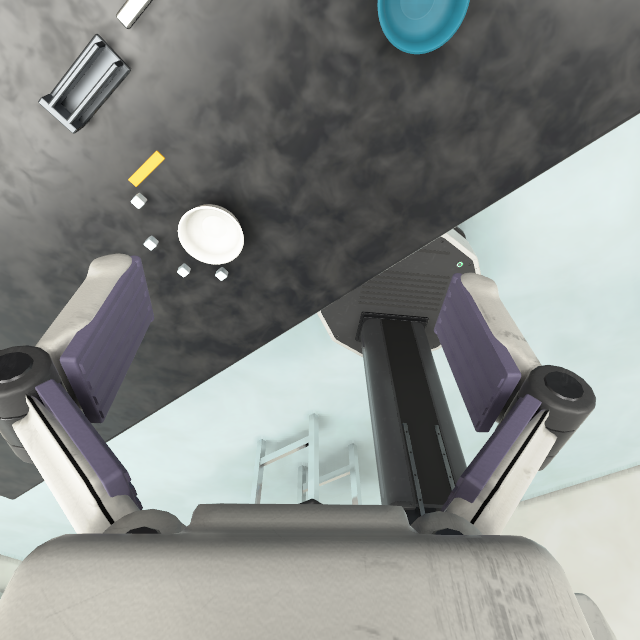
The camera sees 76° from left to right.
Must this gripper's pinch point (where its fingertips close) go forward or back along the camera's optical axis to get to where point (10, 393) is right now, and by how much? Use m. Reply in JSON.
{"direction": "back", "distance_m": 0.054}

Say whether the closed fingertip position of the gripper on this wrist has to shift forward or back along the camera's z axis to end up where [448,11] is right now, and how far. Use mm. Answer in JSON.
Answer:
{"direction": "forward", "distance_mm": 280}

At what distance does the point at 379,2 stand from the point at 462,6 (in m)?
0.08

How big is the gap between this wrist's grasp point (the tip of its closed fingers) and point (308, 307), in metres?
0.55

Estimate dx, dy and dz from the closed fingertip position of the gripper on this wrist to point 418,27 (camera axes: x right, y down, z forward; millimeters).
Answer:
(109, -296, 293)

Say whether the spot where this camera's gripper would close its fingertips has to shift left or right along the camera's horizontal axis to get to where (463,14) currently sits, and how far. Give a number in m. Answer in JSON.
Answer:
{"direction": "right", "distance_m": 0.146}

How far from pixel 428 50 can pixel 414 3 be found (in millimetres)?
51

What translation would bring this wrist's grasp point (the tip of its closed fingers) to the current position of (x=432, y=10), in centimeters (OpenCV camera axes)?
(12.2, -30.9, 28.6)

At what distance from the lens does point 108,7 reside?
0.42 meters

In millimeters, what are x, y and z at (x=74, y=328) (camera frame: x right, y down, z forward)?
(-58, 2, 97)

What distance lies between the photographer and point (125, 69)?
0.46 metres

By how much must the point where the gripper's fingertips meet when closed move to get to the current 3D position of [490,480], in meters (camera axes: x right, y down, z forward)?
(0.039, 0.039, -0.059)

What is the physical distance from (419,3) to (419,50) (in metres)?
0.05

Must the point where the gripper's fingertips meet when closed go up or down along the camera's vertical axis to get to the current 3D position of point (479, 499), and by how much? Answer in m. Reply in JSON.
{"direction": "down", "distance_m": 0.043}

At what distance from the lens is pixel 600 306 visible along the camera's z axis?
174.0 cm

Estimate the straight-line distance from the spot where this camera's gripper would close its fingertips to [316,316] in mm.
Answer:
1626

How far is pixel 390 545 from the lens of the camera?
54 millimetres

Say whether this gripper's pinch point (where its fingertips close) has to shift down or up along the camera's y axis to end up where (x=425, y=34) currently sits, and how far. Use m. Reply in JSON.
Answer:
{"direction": "up", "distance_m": 0.289}

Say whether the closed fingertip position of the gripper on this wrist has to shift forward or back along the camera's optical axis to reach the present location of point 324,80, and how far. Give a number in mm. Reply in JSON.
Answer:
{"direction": "forward", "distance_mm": 333}

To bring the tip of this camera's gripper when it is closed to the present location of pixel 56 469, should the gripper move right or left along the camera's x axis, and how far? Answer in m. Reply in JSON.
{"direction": "left", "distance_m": 0.043}
